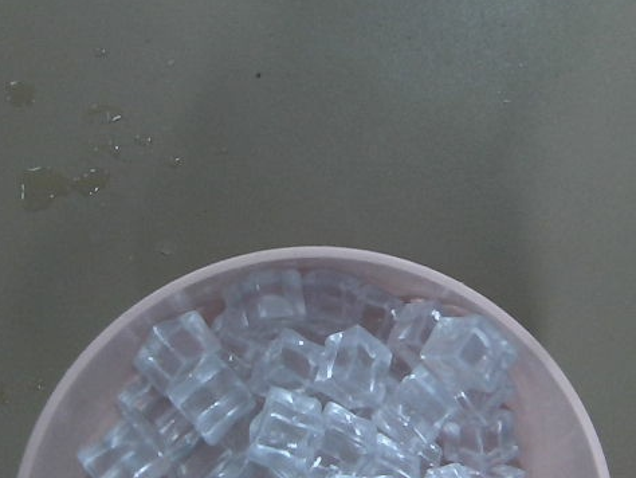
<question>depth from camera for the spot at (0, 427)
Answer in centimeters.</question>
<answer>From where the picture was taken, the spot at (0, 427) is about 30.1 cm away.</answer>
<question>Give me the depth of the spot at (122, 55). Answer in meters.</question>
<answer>In this image, the depth of the spot at (122, 55) is roughly 0.295 m.</answer>
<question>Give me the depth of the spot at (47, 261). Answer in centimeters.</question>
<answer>The estimated depth of the spot at (47, 261) from the camera is 29.9 cm.</answer>
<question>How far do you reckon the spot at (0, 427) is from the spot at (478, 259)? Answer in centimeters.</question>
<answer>As the crow flies, the spot at (0, 427) to the spot at (478, 259) is 24.3 cm.</answer>
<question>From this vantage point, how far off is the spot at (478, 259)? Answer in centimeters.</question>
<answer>Along the camera's viewing axis, the spot at (478, 259) is 30.0 cm out.</answer>
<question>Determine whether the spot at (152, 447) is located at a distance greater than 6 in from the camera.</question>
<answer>Yes.</answer>
